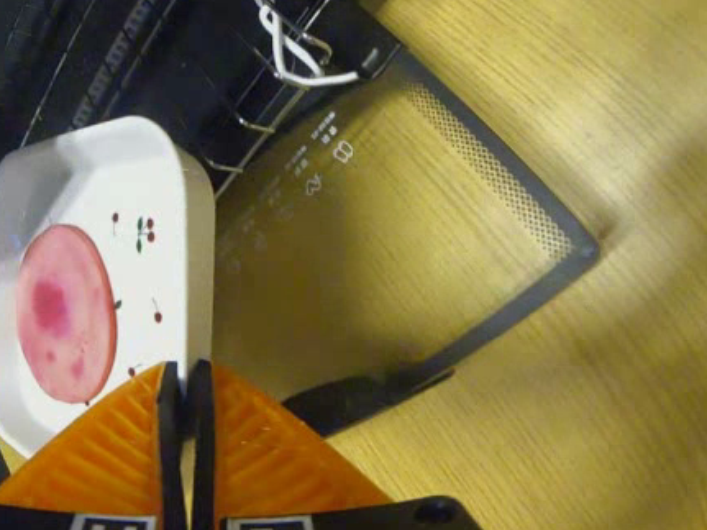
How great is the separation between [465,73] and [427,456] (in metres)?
0.17

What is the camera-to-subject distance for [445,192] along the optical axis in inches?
7.44

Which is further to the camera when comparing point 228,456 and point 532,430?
point 532,430

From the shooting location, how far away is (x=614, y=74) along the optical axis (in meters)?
0.15

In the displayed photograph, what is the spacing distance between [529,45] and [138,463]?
0.596 ft

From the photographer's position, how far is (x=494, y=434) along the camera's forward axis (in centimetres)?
18.6

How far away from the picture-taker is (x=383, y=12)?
193mm

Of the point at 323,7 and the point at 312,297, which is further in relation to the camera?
the point at 312,297

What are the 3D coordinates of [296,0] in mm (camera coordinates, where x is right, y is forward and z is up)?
(-15, 157, 101)

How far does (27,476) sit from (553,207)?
0.546ft

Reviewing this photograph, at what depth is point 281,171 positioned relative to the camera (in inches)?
8.84

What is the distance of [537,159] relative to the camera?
17.1 centimetres

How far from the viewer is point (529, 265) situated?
174mm

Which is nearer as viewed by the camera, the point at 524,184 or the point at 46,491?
the point at 46,491

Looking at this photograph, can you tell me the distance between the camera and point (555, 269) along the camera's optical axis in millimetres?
169

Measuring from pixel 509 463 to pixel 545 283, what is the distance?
8.0 cm

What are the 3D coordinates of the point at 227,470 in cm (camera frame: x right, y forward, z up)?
(-2.1, 9.7, -4.8)

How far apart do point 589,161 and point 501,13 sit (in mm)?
68

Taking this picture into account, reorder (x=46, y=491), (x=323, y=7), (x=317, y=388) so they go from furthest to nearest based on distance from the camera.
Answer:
(x=317, y=388), (x=323, y=7), (x=46, y=491)

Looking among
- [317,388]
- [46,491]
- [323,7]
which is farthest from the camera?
[317,388]

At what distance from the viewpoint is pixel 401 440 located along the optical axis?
20.5 cm

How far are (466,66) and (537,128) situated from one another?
0.04 meters

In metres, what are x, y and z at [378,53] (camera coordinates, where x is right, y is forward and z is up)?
(0.012, 0.172, 0.083)
